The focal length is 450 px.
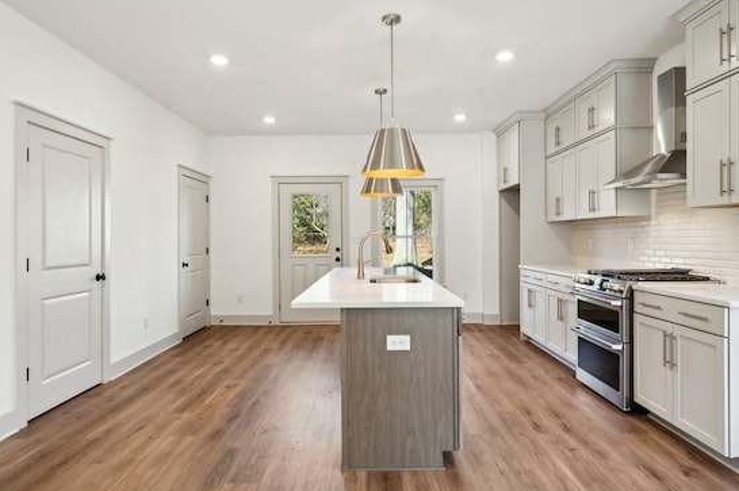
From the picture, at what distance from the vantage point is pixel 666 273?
3.44 metres

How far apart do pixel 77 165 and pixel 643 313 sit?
4.30m

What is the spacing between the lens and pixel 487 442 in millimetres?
2747

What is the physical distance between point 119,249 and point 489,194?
4648 mm

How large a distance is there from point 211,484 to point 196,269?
13.4ft

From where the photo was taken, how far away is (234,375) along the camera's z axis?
13.4 feet

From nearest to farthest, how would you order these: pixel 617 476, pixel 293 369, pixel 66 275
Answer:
pixel 617 476, pixel 66 275, pixel 293 369

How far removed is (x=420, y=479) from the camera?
234 centimetres

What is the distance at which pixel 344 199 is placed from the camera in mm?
6476

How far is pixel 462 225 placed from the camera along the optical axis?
21.3ft

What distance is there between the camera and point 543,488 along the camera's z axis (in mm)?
2248

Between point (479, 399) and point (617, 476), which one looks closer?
point (617, 476)

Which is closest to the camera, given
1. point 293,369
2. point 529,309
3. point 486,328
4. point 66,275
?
point 66,275

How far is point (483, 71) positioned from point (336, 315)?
393 cm

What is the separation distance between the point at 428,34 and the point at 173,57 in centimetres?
205

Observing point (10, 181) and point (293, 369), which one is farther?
point (293, 369)

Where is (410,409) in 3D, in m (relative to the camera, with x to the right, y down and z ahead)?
(0.22, 0.87, 2.44)

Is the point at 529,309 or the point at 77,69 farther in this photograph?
the point at 529,309

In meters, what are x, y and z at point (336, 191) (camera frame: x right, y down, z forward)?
(-0.48, -0.79, 6.50)

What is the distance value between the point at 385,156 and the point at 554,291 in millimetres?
2616

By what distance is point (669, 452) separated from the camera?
8.67 ft

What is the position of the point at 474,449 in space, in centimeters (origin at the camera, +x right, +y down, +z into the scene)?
(61, 118, 266)

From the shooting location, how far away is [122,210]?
13.6 feet
